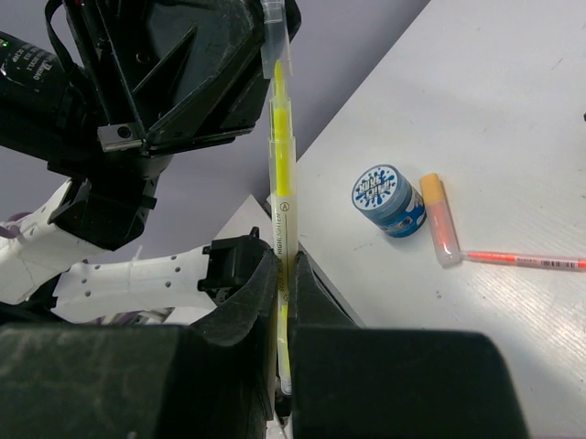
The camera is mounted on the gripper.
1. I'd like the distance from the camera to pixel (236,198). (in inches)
about 28.0 inches
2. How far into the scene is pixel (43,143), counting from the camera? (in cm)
about 22.2 centimetres
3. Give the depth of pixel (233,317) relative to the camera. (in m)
about 0.082 metres
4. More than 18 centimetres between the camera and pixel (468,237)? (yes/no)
yes
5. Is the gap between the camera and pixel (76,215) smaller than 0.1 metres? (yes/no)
no
